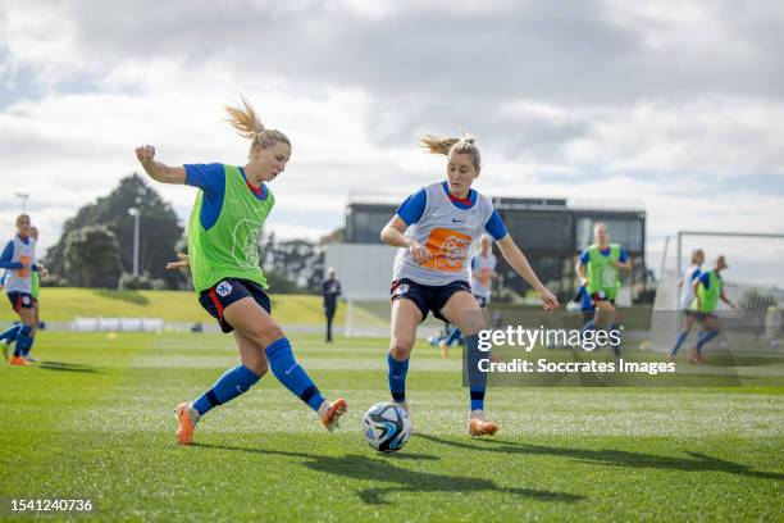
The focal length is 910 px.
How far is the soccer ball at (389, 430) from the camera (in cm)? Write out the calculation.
Edges: (387, 401), (387, 453)
Real size ≈ 31.9 cm
Apparent size = 453 - 401 = 52 px
Depth = focal length * real size / apparent size = 910 * 31.9 / 52 = 558.2 cm
